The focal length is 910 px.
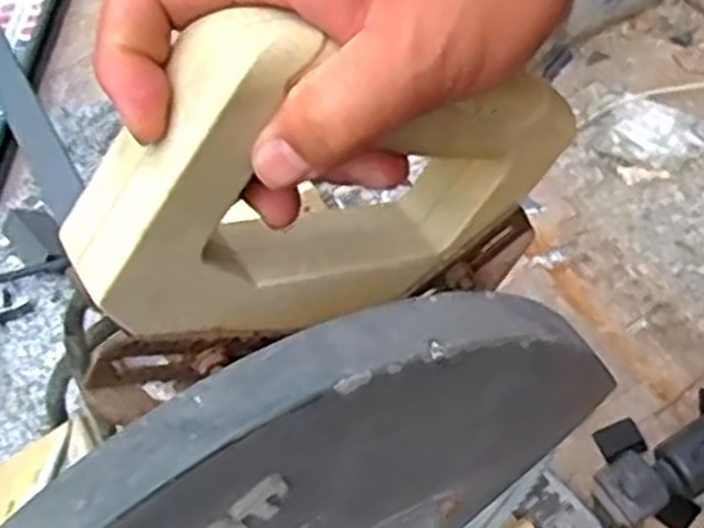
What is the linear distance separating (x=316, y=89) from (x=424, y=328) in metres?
0.077

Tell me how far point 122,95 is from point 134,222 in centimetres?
4.0

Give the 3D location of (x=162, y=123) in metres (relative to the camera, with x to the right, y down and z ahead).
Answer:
(-0.056, -0.042, 0.282)

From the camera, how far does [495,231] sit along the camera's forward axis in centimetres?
39.2

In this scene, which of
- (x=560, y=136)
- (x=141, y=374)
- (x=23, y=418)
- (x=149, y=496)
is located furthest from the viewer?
(x=23, y=418)

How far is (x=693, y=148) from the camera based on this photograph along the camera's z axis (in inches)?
64.82

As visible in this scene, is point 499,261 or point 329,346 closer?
point 329,346

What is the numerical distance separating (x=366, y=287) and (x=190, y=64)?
13.0 centimetres

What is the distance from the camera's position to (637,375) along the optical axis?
24.35 inches

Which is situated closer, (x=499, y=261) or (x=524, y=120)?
(x=524, y=120)

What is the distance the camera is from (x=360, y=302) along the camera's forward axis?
1.247 ft

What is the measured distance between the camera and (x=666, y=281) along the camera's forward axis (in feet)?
4.805

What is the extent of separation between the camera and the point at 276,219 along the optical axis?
0.316 meters

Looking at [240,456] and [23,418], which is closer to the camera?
[240,456]

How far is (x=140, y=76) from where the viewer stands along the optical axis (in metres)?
0.277

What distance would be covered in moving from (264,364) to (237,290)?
0.086m

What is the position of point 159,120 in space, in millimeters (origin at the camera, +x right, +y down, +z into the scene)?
(-57, -43, 280)

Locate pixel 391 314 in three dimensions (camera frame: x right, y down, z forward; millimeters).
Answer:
(12, 15, 267)

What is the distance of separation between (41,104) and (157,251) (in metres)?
0.656

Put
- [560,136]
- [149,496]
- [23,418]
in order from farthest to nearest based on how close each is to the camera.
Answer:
[23,418] → [560,136] → [149,496]

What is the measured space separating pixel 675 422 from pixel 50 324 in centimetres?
48.0

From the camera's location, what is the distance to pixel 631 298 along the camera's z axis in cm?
66.6

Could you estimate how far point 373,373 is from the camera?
0.252m
